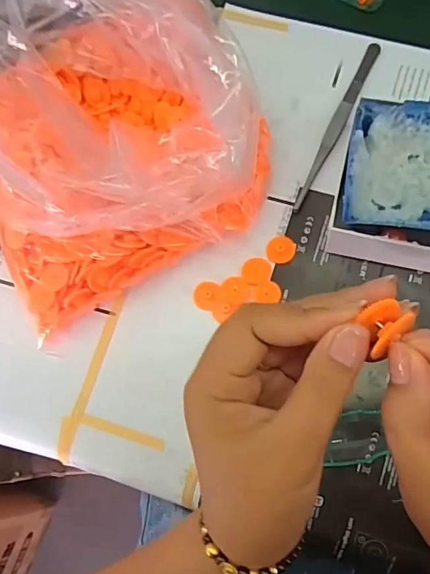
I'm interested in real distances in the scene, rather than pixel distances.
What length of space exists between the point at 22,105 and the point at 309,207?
0.229 m

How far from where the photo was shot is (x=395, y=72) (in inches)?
15.86

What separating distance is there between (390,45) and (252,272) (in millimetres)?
223

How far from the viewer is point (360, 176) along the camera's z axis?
0.342 metres

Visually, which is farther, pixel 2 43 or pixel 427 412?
pixel 2 43

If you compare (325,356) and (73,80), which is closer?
(325,356)

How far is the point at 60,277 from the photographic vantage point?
1.160ft

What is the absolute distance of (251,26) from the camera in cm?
43.2

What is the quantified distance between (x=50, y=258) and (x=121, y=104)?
0.151 metres

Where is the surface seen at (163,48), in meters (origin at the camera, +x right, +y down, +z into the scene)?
(-0.031, -0.154, 0.350)

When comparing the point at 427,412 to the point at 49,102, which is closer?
the point at 427,412

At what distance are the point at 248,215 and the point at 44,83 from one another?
0.596 ft

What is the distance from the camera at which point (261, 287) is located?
35.9 centimetres

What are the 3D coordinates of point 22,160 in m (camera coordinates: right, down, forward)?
(-0.132, -0.084, 0.366)

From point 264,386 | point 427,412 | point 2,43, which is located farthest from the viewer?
point 2,43

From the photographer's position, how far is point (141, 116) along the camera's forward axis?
0.408m

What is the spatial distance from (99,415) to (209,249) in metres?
0.152

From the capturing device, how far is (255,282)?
36.0 cm

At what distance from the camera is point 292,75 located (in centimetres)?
41.6

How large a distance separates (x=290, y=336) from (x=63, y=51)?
349mm

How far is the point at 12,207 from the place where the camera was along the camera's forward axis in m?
0.348

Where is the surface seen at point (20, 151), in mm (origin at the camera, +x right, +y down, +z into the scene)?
(-135, -91, 372)

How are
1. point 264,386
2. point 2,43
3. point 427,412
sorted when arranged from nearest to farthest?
point 427,412 → point 264,386 → point 2,43
